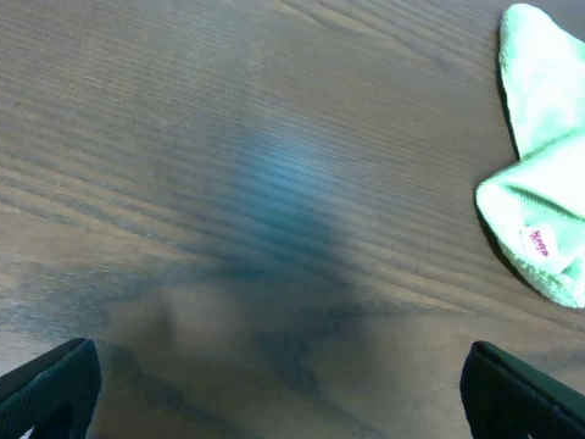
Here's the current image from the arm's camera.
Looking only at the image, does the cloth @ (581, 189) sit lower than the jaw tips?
No.
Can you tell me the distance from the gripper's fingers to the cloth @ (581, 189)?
257 mm from the fingertips.
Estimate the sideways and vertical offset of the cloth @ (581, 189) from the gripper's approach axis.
Move 196 mm right and 21 mm down.
